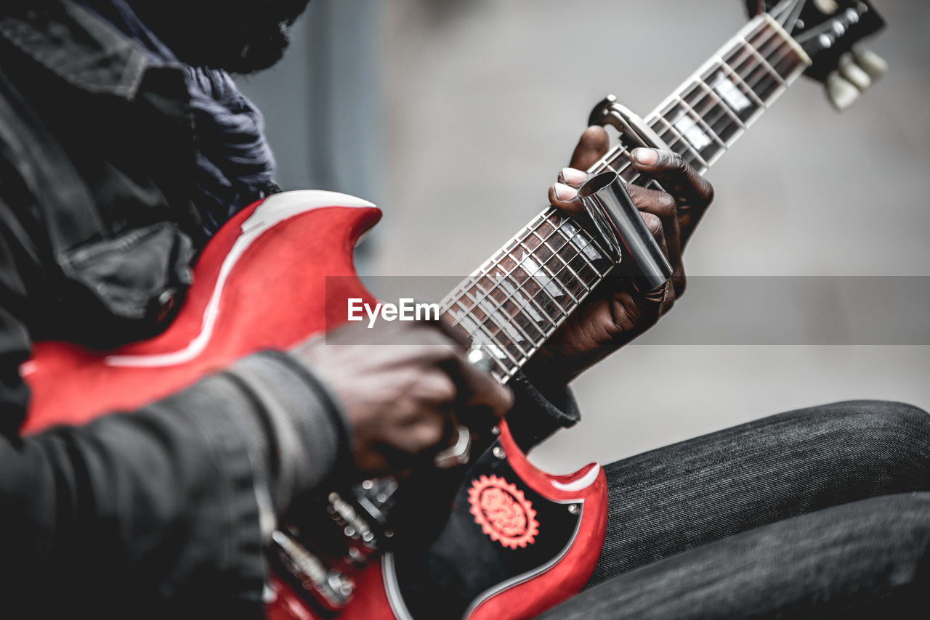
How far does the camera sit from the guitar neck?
~534 millimetres.
